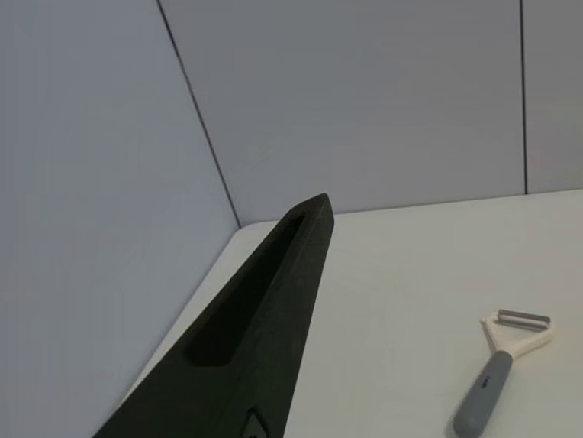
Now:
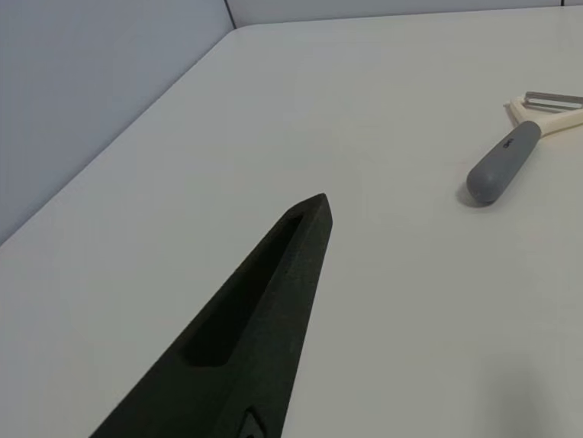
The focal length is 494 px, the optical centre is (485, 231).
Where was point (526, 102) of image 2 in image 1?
[498, 320]
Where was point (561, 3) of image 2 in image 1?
[525, 191]
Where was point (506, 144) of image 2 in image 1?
[483, 383]
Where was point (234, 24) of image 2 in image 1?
[239, 224]
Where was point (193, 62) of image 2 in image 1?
[204, 271]
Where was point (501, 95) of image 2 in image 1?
[477, 308]
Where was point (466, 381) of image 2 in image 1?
out of view
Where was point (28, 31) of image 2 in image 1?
[82, 304]
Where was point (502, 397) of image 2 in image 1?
out of view
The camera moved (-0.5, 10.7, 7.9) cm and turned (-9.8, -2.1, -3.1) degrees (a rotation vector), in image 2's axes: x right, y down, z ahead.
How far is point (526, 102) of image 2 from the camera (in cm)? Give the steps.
Match in image 1: (498, 320)
Lens distortion: small
With the camera's turn undone = (498, 320) rotated by (9.8, 2.1, 3.1) degrees = (513, 236)
Disparity in y = 236 − 102 = 134 px
Pixels from centre = 236 − 231 = 5 px
Depth = (focal length × move down − pixels from centre × move ahead) ÷ disparity = (494 × 10.7 − 5 × 7.9) ÷ 134 = (5285.8 − 39.5) ÷ 134 = 5246.3 ÷ 134 = 39.2 cm
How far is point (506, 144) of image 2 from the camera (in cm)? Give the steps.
Match in image 1: (483, 383)
Lens distortion: small
With the camera's turn undone = (483, 383) rotated by (9.8, 2.1, 3.1) degrees = (495, 295)
Disparity in y = 295 − 144 = 151 px
Pixels from centre = 295 − 231 = 64 px
Depth = (focal length × move down − pixels from centre × move ahead) ÷ disparity = (494 × 10.7 − 64 × 7.9) ÷ 151 = (5285.8 − 505.6) ÷ 151 = 4780.2 ÷ 151 = 31.7 cm
